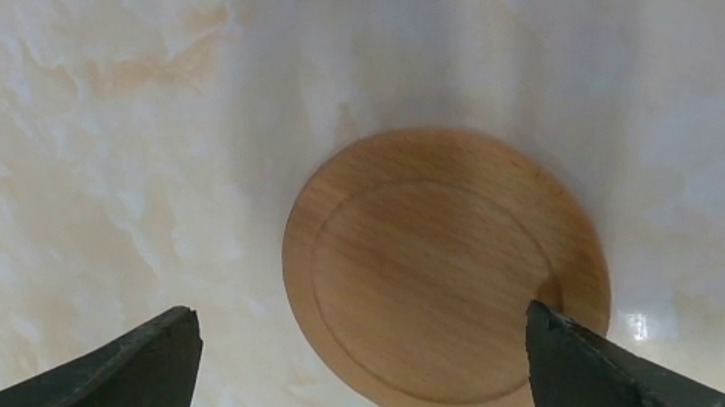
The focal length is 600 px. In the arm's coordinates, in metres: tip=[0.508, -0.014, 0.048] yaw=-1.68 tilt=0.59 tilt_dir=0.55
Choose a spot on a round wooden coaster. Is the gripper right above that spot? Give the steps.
Round wooden coaster: at (447, 277)
Going straight down, the gripper lands at: (389, 283)
Offset right in the picture ≈ 0.017 m
Offset up in the picture ≈ 0.005 m
Picture right, in the arm's axes = (cos(yaw), sin(yaw)) = (cos(-1.68), sin(-1.68)) = (-0.109, -0.994)
Picture up, in the arm's axes = (-sin(yaw), cos(yaw)) = (0.994, -0.109)
Move = offset right × picture right + offset up × picture up = 0.017 × (-0.109, -0.994) + 0.005 × (0.994, -0.109) = (0.003, -0.017) m
Target = tip + move = (0.508, -0.014) + (0.003, -0.017) = (0.511, -0.031) m
Distance to move = √(0.003² + (-0.017)²) = 0.017 m
Lined up (within 0.02 m)? 0.017 < 0.02, so yes
